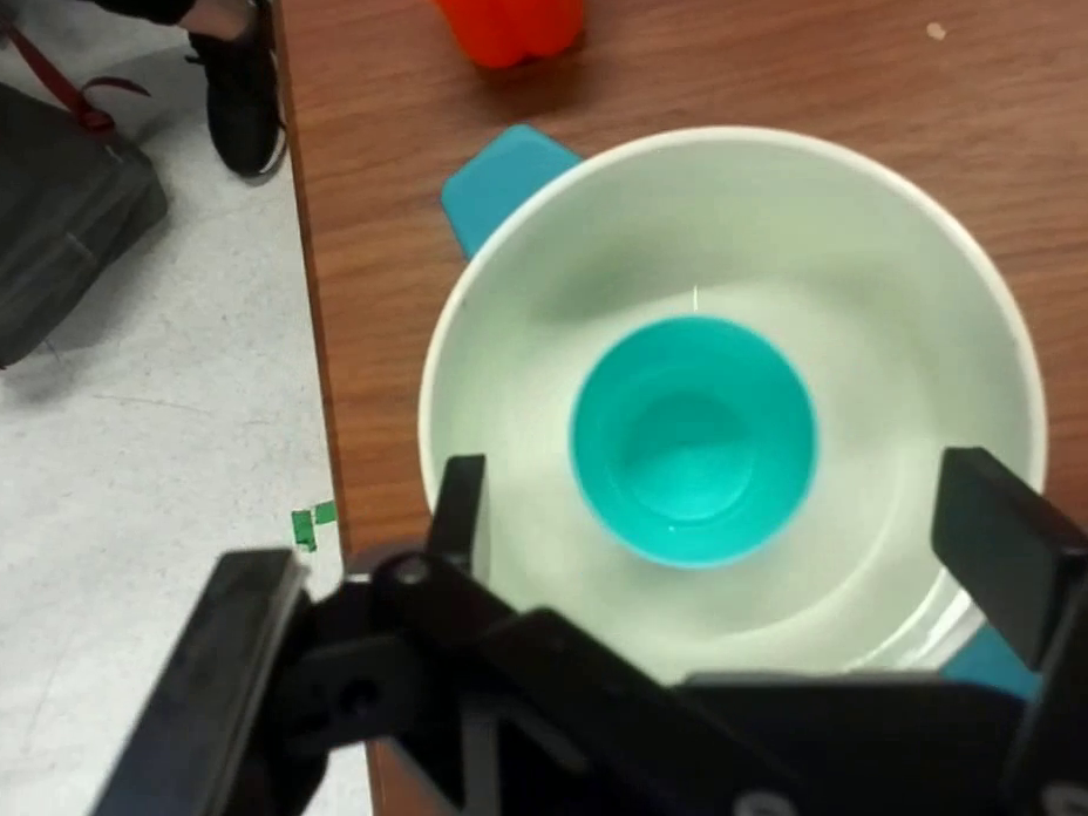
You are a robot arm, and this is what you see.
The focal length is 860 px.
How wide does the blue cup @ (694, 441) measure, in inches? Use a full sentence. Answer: The width across the blue cup @ (694, 441) works out to 2.4 inches.
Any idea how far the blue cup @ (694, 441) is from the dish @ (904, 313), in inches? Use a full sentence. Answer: Taking depth into account, the blue cup @ (694, 441) and the dish @ (904, 313) are 2.3 inches apart.
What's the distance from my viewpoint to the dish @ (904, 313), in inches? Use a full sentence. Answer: Looking through the camera, the dish @ (904, 313) is about 7.9 inches away.
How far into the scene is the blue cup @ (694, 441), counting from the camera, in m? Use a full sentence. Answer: The distance from the camera to the blue cup @ (694, 441) is 0.223 meters.
